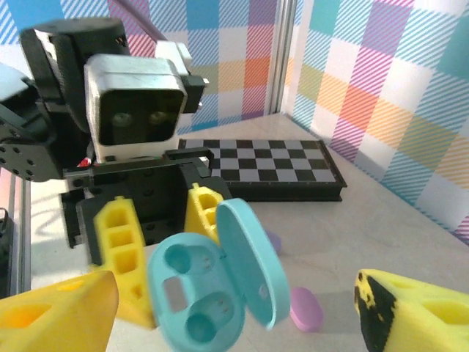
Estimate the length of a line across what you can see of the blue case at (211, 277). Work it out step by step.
Real size ≈ 5.3 cm
Edge pixels: (189, 233), (240, 335)
Size in pixels = √((240 - 189)² + (335 - 233)²) = 114 px
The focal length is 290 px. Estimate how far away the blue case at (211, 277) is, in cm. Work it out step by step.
Depth = focal length · real size / size in pixels = 290 · 5.3 / 114 = 13.5 cm
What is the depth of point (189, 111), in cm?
16.9
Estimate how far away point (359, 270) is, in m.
0.479
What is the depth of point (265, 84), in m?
0.919
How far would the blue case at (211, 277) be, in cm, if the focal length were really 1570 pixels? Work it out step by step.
Depth = focal length · real size / size in pixels = 1570 · 5.3 / 114 = 73.0 cm
